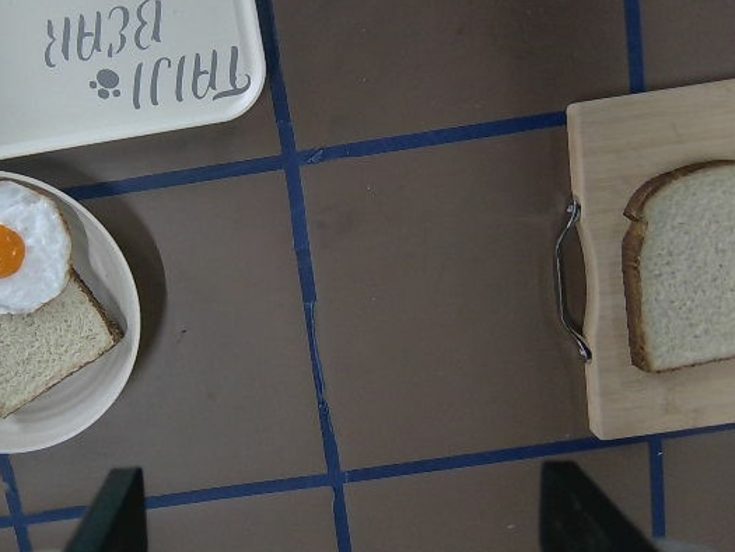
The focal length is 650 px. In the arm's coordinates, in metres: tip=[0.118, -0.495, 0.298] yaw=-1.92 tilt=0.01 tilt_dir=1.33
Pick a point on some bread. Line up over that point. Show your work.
Bread: pixel (681, 236)
Going straight down, the gripper lands at: (314, 277)
Gap right in the picture: about 0.240 m
Gap up in the picture: about 0.028 m
Picture right, in the arm's axes = (cos(yaw), sin(yaw)) = (cos(-1.92), sin(-1.92)) = (-0.342, -0.940)
Picture up, in the arm's axes = (-sin(yaw), cos(yaw)) = (0.940, -0.342)
Move = gap right * picture right + gap up * picture up = 0.240 * (-0.342, -0.940) + 0.028 * (0.940, -0.342) = (-0.056, -0.235) m
Target = tip + move = (0.118, -0.495) + (-0.056, -0.235) = (0.062, -0.730) m
Distance to move = sqrt((-0.056)^2 + (-0.235)^2) = 0.242 m
Lined up already (within 0.02 m)? 0.242 >= 0.02, so no
